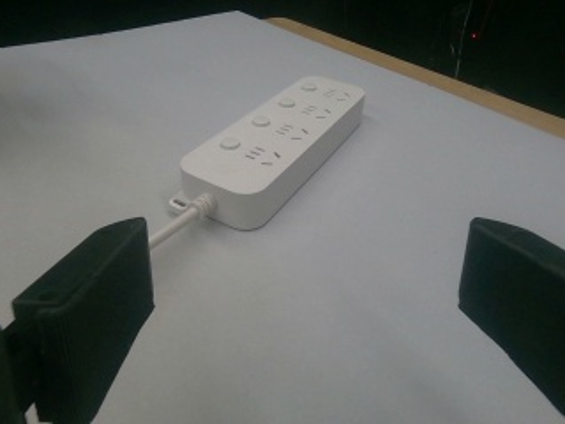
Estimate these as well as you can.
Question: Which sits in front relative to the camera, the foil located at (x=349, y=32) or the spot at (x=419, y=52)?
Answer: I can't find the foil in this picture.

Question: Locate the strip and estimate the distance from the camera (cm).
Answer: (x=274, y=149), 28 cm

Question: Find the real distance, not the image one, between the spot at (x=149, y=352) and the spot at (x=66, y=200). Measure in cm. A rough figure will do.
Answer: Around 15 cm, point to point.

